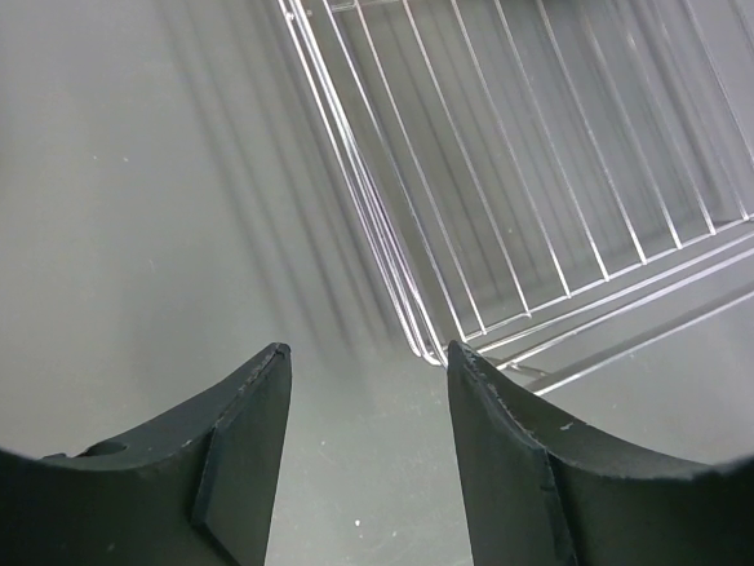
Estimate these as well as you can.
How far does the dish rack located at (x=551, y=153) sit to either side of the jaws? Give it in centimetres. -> right by 11.9
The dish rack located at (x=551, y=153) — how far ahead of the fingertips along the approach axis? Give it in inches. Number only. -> 7.8
